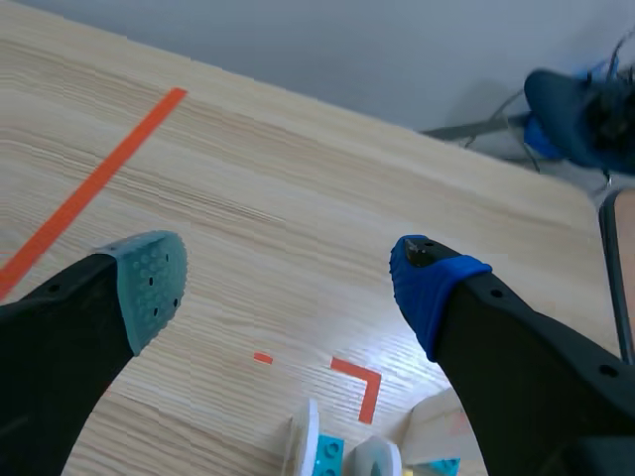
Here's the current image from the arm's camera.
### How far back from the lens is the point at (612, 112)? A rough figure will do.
around 111 cm

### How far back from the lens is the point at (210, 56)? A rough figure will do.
around 107 cm

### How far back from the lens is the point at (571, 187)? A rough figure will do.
around 49 cm

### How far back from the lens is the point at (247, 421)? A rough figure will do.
around 29 cm

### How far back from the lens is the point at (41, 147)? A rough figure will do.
around 39 cm

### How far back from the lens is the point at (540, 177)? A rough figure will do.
around 49 cm

